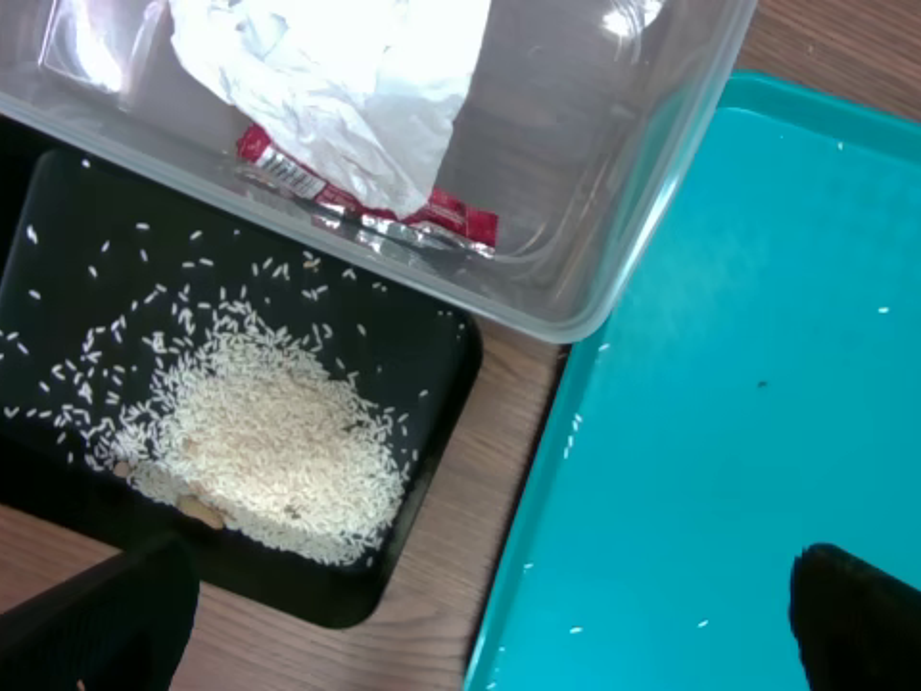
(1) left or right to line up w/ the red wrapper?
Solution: left
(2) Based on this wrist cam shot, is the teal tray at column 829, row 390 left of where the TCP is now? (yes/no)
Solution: No.
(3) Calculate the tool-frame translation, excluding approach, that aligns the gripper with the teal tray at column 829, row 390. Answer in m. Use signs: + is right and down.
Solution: (0.184, 0.099)
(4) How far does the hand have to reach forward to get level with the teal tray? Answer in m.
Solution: 0.227
